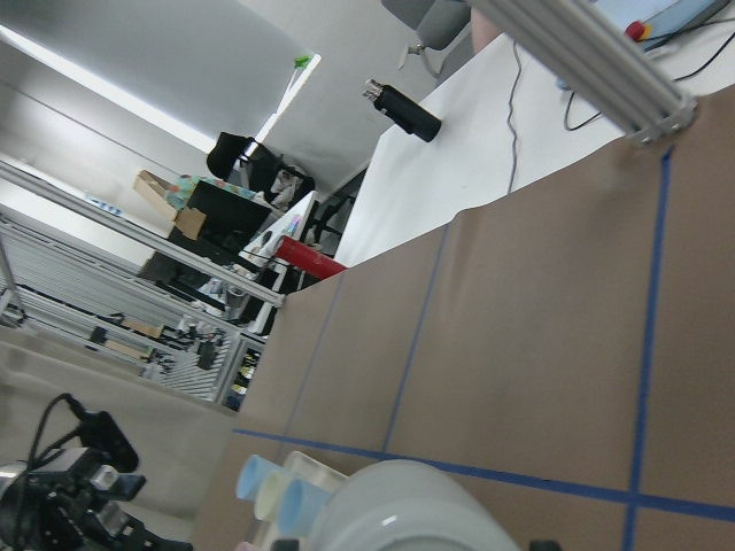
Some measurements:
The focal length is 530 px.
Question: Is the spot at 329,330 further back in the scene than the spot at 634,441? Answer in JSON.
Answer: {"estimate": true}

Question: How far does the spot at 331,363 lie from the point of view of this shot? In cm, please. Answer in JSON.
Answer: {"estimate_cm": 107.7}

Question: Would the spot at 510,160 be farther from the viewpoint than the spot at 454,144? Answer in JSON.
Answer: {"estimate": false}

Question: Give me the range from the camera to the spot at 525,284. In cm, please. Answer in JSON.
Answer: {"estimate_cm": 66.8}

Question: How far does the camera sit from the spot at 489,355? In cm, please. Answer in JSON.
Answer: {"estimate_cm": 66.5}

